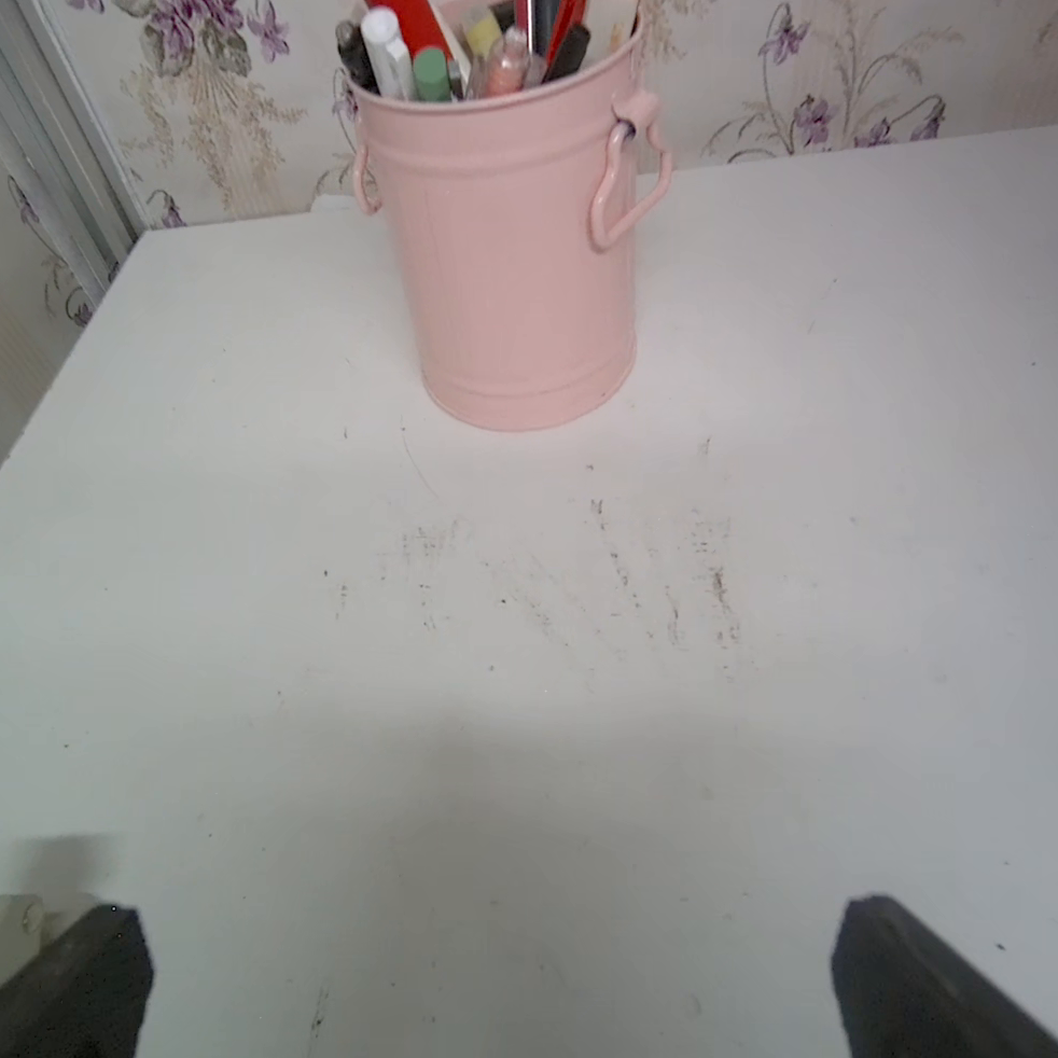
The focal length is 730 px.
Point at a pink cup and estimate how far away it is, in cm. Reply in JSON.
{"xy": [511, 175], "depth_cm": 21.4}
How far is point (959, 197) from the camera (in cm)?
34.0
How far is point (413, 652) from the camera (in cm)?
23.3
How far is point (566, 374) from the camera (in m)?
0.270
